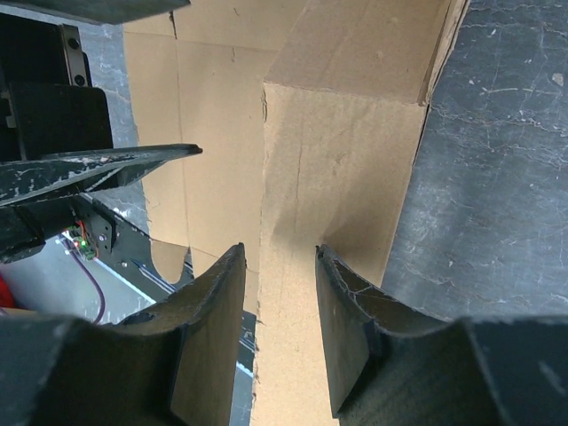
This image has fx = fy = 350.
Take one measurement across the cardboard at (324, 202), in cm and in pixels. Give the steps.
Real span ≈ 5.6 cm
Opposite edges: (264, 184), (396, 224)
Apparent span = sqrt((396 - 264)^2 + (224 - 184)^2) = 138 px
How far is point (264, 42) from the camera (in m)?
0.305
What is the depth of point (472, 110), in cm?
25.7
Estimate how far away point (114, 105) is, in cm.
42.3
